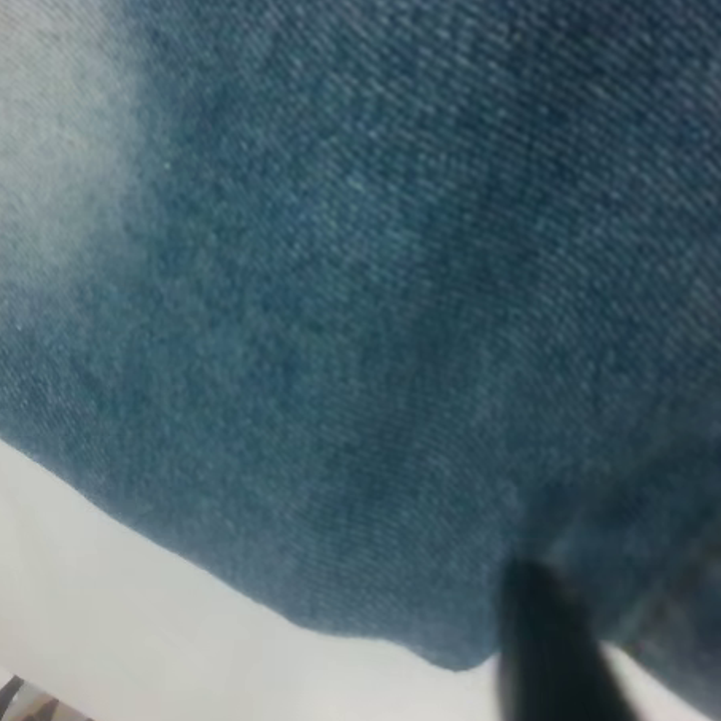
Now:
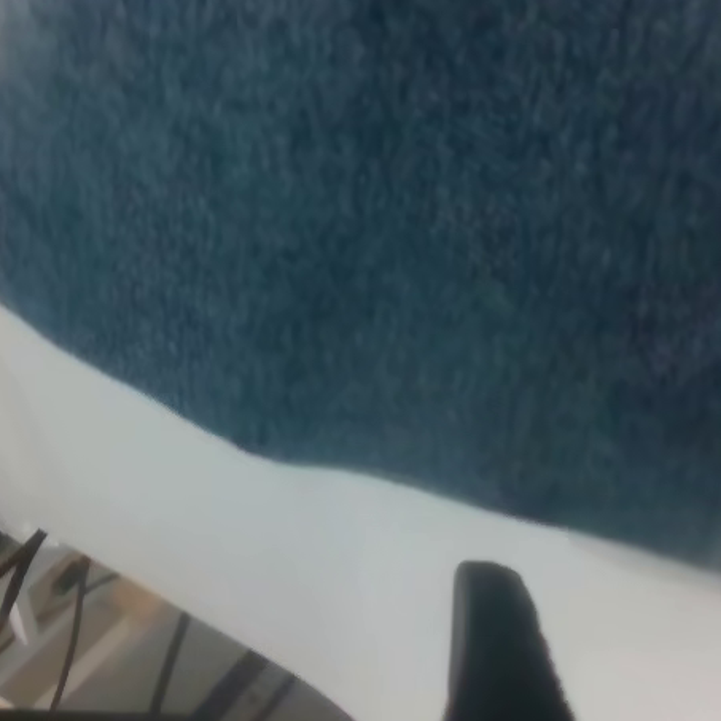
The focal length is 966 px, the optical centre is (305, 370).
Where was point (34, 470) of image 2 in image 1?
[52, 632]
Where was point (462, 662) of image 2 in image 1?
on the gripper
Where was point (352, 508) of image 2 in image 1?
[390, 681]
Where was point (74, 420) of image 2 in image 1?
[101, 583]
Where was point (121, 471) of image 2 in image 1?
[146, 636]
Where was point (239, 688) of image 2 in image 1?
out of view
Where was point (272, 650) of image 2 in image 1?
out of view
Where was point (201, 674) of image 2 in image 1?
out of view
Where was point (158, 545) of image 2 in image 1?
[178, 712]
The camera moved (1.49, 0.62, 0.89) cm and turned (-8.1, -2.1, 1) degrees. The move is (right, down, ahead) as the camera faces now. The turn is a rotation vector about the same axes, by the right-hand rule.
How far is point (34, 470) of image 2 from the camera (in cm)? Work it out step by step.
Same point in image 1: (52, 632)
Lens distortion: small
Without the rotation = (52, 632) rotated by (8.1, 2.1, -1) degrees = (99, 492)
Disparity in x = 99 - 34 = 65 px
Pixels from centre = 99 - 305 = -206 px
Depth = (focal length · move right - pixels from centre · move ahead) / disparity = (966 · 1.49 - (-206) · 0.89) / 65 = (1439.34 - (-183.34)) / 65 = 1622.68 / 65 = 25.0 cm
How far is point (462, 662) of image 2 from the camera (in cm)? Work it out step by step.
Same point in image 1: it moves with the camera, so can't triangulate
Depth ≈ 9.8 cm
